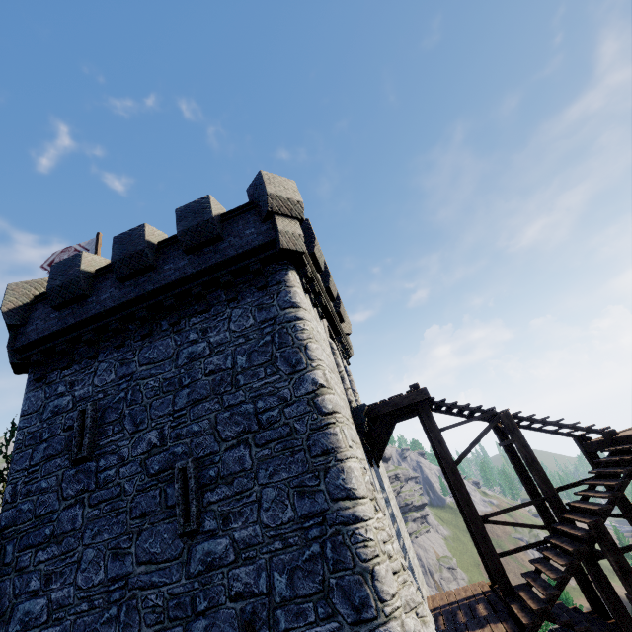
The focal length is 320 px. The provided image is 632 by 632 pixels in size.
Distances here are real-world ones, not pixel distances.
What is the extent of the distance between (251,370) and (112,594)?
5670 millimetres

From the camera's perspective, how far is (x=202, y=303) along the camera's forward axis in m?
9.88

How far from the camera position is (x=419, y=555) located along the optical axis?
75.6 m

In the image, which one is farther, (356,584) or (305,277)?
(305,277)

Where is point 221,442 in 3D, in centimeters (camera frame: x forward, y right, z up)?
(788, -235, -316)

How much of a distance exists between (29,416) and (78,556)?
480 centimetres

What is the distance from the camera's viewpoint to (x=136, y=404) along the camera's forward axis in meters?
9.03

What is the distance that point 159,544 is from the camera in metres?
7.21

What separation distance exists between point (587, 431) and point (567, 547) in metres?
3.75

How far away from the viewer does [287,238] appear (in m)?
9.76

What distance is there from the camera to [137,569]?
23.3ft

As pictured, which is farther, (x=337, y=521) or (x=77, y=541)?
(x=77, y=541)

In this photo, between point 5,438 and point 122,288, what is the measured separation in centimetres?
557

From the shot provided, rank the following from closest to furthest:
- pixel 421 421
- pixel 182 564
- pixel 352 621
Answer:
1. pixel 352 621
2. pixel 182 564
3. pixel 421 421

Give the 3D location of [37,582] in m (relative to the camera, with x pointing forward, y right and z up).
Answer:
(7.56, -6.68, -6.37)

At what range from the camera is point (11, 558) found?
7.99 metres

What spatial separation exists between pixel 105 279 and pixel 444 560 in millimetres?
95423

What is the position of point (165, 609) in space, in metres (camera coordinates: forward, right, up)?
(6.61, -3.15, -6.14)

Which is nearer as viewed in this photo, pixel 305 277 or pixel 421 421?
pixel 305 277

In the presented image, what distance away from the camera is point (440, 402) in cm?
1116

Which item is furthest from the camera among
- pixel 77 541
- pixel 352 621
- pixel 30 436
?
pixel 30 436

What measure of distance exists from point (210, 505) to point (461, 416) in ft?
30.6

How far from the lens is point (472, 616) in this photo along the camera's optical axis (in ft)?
28.5
